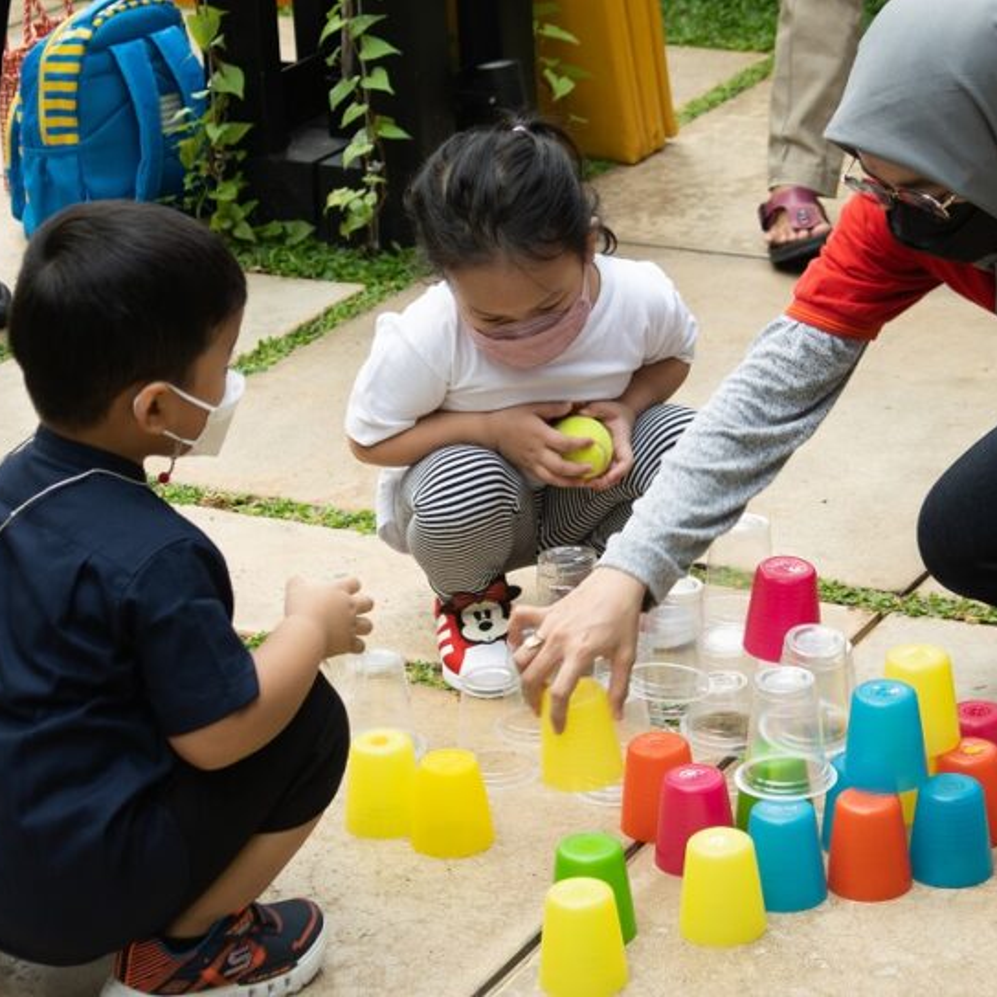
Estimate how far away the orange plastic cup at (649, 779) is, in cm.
309.4
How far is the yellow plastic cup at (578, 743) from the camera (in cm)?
324.2
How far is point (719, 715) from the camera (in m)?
3.42
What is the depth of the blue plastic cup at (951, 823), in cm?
292.0
